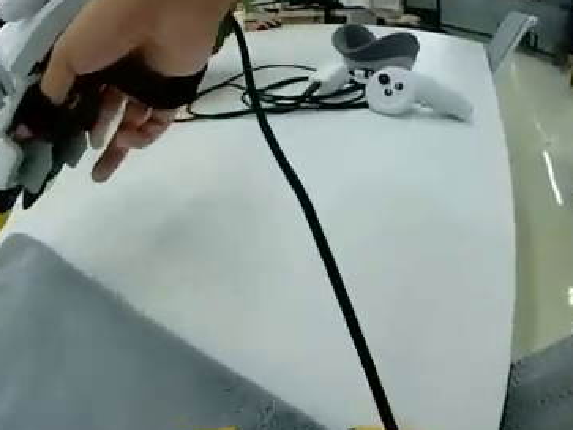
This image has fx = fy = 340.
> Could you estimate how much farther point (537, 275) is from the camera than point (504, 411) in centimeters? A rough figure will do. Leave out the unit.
111
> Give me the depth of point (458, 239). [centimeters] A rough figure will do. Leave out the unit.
21
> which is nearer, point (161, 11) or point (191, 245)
point (161, 11)
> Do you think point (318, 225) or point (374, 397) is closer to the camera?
point (374, 397)
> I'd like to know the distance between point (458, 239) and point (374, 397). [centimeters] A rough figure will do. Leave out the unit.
13
